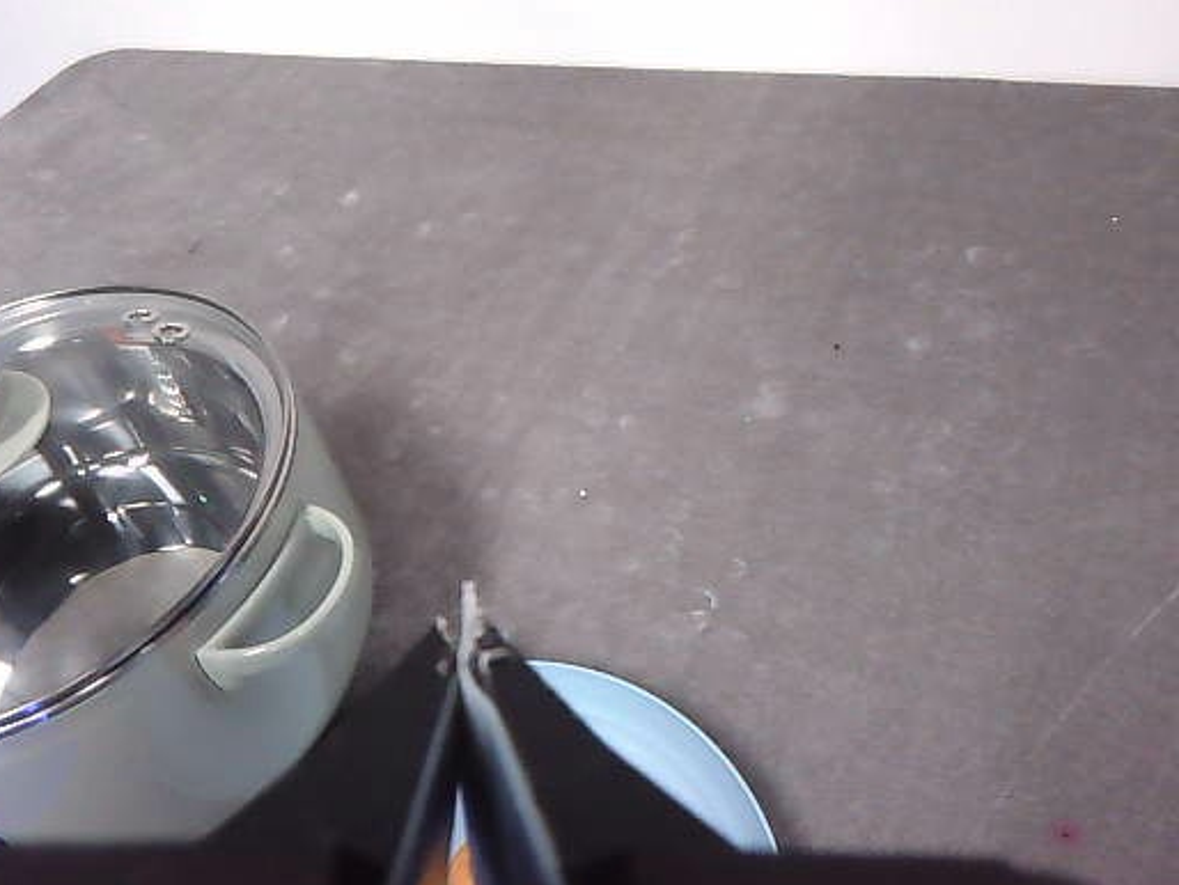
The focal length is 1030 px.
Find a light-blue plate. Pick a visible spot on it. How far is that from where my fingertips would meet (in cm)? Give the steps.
Where the fingertips would meet: pixel (462, 647), depth ~ 13.4 cm
Light-blue plate: pixel (636, 725), depth ~ 41.8 cm
Forward = object depth - fingertip depth = 41.8 - 13.4 = 28.4 cm
Right of the fingertips ~ 7.0 cm
Down from the fingertips ~ 8.6 cm
Straight-line distance = sqrt(forward**2 + right**2 + down**2) = sqrt(28.4**2 + 7.0**2 + 8.6**2) = 30.5 cm
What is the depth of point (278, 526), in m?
0.389
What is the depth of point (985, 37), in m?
0.689
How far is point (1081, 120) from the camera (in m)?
0.652
